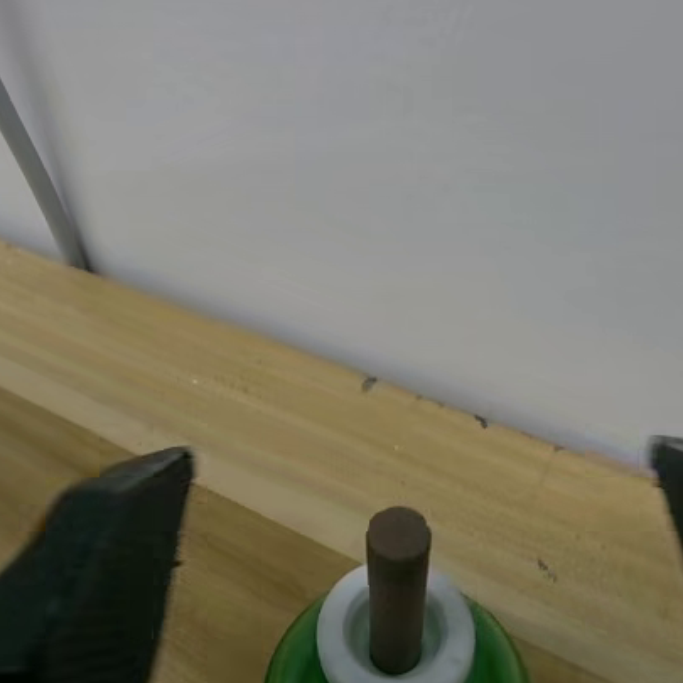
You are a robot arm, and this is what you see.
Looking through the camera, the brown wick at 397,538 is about 4 inches away.
